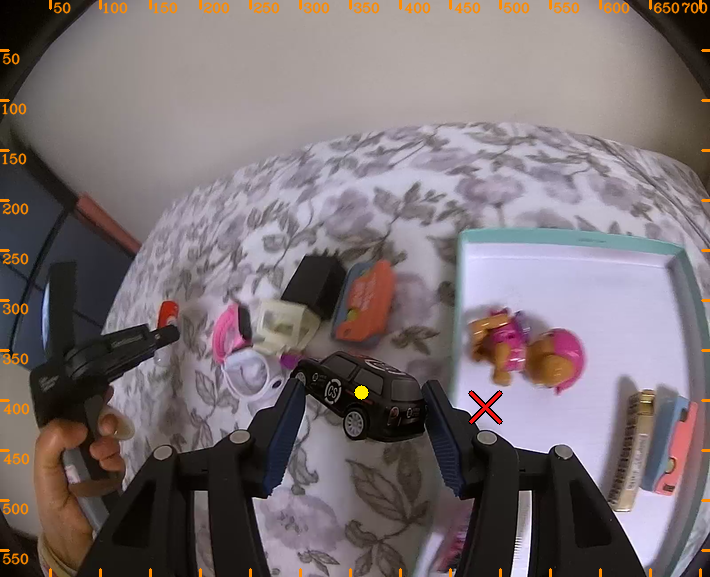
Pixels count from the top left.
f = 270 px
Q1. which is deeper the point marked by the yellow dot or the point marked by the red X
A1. the point marked by the red X

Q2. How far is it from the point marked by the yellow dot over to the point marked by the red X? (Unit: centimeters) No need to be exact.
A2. about 11 cm

